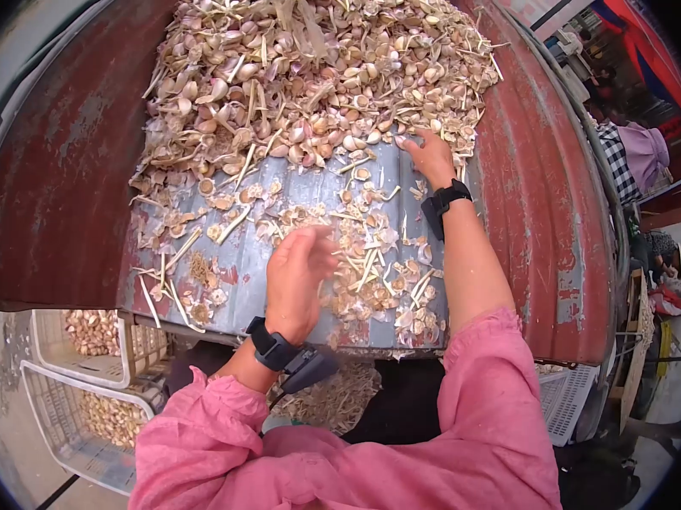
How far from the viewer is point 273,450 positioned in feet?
1.037

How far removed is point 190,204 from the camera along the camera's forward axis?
342 mm

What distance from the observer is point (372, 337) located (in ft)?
1.191

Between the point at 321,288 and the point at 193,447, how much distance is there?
0.876 ft

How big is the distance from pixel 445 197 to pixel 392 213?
0.334 ft

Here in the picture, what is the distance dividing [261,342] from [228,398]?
0.071 meters

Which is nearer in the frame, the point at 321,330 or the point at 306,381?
the point at 306,381

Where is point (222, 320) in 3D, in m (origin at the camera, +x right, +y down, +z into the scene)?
(-0.157, 0.089, 0.318)

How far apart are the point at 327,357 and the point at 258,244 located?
0.595ft

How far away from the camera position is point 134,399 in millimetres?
353

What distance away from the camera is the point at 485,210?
418 millimetres

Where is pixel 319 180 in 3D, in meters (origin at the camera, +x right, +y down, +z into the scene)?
(-0.032, -0.117, 0.401)

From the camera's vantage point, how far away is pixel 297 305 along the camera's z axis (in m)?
0.249

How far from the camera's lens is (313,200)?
39.1cm

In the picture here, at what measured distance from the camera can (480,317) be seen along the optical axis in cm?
26.5

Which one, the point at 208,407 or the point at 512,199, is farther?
the point at 512,199

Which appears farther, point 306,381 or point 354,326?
point 354,326

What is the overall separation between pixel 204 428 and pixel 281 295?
16.5 cm

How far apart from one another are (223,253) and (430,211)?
12.51 inches

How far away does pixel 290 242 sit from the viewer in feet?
0.903

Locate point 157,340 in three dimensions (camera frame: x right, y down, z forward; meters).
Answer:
(-0.491, 0.233, 0.551)
